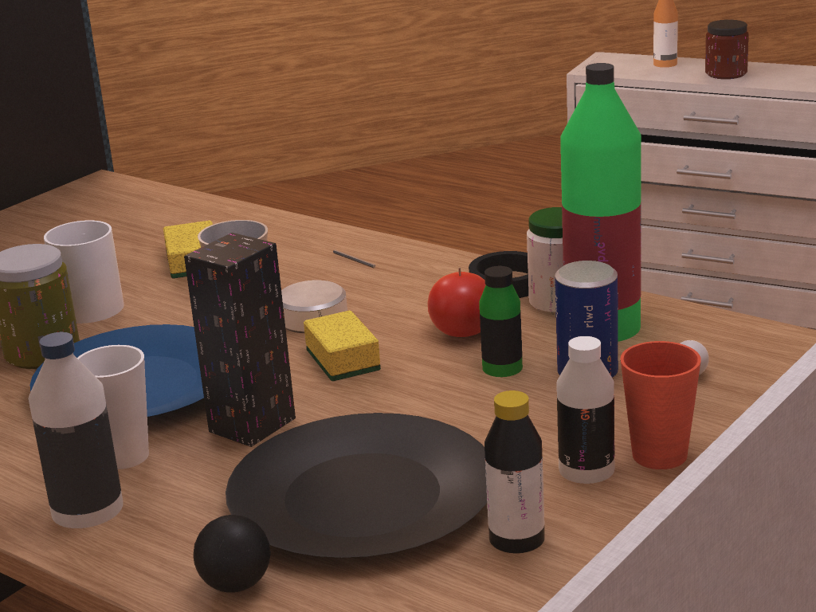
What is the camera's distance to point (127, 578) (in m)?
1.308

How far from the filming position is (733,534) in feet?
4.061

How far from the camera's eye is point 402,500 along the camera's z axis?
1.388 metres

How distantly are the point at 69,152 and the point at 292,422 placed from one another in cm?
91.5

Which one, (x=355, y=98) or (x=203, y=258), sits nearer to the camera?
(x=203, y=258)

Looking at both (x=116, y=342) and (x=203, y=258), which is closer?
(x=203, y=258)

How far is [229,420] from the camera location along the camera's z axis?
1510 millimetres

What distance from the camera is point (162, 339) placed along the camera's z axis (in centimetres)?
172.2

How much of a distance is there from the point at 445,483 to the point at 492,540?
0.109m

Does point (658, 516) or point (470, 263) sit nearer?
point (658, 516)

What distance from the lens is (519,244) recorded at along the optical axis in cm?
357.1

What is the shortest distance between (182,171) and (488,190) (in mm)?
838

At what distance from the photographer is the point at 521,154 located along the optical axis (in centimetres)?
416.6

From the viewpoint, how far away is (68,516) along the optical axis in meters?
1.384

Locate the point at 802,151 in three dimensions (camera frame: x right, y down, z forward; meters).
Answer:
(0.814, -0.318, 3.017)

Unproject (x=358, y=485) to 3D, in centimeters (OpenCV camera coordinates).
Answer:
(-4.7, 17.4, 141.7)

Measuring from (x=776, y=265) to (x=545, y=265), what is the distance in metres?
1.412
